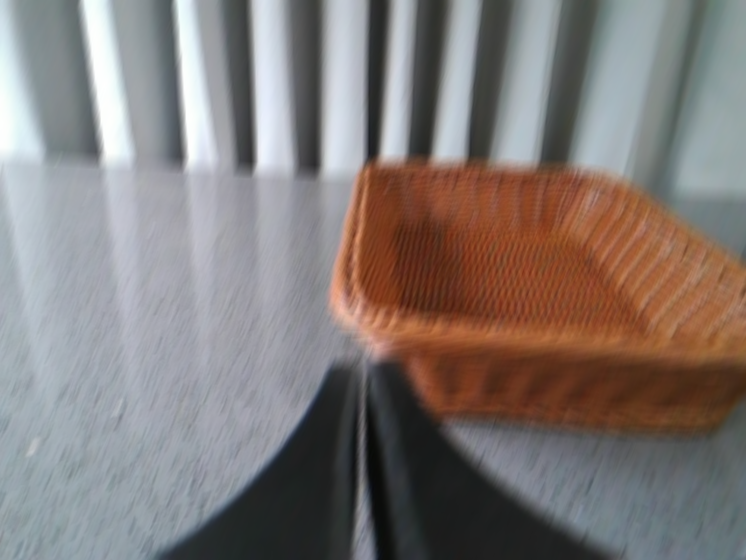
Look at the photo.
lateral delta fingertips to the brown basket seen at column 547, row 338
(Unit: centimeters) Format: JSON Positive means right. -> {"right_cm": 8.1}
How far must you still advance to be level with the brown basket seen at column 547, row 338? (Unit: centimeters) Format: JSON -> {"value_cm": 13.4}
